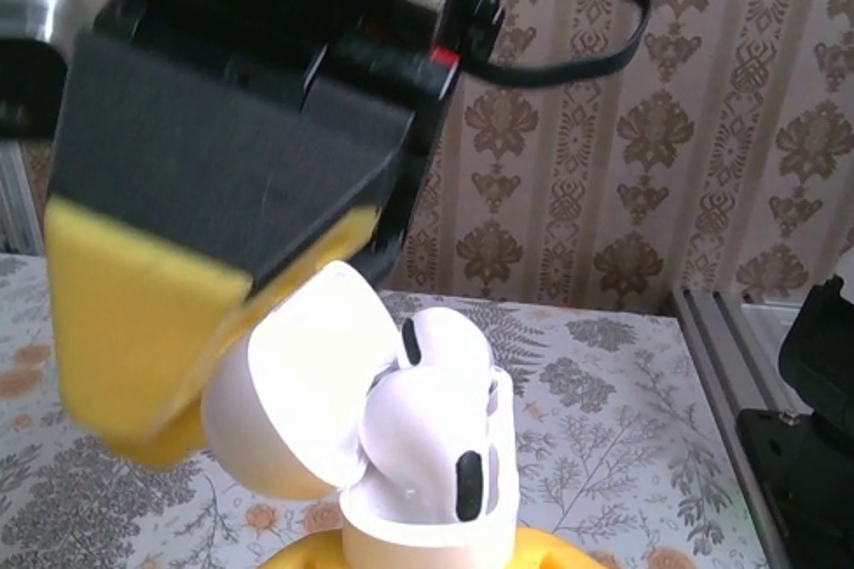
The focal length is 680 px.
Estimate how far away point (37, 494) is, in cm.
42.1
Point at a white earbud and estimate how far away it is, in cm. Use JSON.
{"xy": [425, 425], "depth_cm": 8.1}
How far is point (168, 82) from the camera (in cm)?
11.5
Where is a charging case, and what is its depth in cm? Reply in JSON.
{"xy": [289, 386], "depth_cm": 7.9}
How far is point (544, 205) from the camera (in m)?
0.672
